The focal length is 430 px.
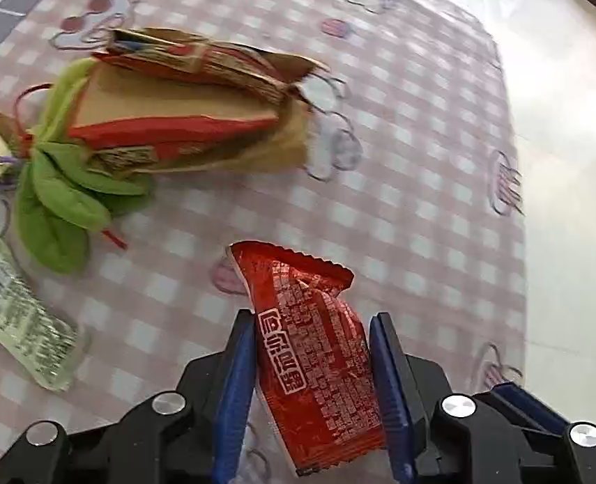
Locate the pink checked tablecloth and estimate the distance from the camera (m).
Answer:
(382, 177), 0.245 m

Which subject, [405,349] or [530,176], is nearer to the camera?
[405,349]

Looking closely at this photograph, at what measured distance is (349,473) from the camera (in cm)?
17.7

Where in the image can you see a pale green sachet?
(19, 317)

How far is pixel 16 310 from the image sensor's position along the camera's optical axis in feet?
0.526

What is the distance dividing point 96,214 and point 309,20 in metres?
0.208

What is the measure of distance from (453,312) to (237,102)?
0.516 ft

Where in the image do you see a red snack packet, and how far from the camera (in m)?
(299, 290), 0.113 m

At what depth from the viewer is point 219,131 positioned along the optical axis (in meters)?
0.171

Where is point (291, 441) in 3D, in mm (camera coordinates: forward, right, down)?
(109, -2, 55)

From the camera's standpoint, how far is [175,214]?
0.665 ft

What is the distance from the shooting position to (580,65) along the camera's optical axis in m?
1.899

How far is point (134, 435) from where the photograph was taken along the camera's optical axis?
6.8cm

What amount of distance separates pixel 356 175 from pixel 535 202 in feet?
4.366

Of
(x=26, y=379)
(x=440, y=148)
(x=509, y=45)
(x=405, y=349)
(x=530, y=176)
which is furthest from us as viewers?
(x=509, y=45)

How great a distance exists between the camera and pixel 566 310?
3.834ft

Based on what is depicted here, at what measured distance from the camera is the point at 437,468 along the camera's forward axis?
0.065 metres

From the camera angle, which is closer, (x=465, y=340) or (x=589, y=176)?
(x=465, y=340)

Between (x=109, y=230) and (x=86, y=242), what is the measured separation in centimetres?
1.3

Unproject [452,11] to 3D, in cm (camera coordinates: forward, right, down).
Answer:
(34.5, 14.5, -21.7)
